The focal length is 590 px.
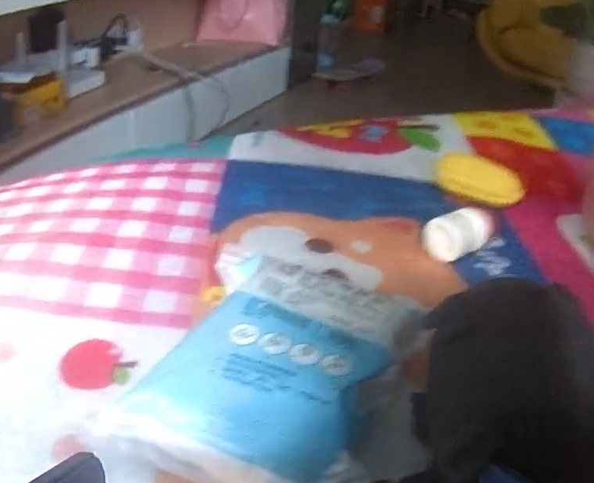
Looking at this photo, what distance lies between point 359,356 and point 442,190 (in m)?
0.255

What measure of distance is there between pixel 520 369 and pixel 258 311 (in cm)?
8.8

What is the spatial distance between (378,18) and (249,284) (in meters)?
4.437

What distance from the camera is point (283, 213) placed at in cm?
36.4

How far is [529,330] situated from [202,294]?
0.546ft

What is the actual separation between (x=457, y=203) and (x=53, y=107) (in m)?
1.235

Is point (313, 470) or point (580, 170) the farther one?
point (580, 170)

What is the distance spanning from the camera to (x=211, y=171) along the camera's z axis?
16.06 inches

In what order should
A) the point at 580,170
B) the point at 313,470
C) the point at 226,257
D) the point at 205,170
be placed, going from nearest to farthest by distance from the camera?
1. the point at 313,470
2. the point at 226,257
3. the point at 205,170
4. the point at 580,170

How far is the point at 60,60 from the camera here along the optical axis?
1.579m

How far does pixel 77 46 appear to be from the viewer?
5.464 feet

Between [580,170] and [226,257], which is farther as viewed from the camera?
[580,170]

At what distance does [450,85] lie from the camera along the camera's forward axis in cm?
294.9

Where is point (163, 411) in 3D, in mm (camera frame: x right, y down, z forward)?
(-41, 51, 169)

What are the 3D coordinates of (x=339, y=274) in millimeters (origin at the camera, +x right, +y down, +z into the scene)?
(22, 17, 312)

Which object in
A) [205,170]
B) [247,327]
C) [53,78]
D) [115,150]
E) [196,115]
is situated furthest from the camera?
[196,115]

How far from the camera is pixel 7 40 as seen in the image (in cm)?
138.1

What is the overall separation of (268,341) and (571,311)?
0.099 metres

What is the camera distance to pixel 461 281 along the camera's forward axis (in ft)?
1.040

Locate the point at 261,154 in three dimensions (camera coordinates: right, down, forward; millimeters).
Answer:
(-27, -66, 441)

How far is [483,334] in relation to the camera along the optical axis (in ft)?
0.557

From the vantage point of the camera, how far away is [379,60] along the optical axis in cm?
325.9

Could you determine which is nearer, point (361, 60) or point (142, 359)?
point (142, 359)
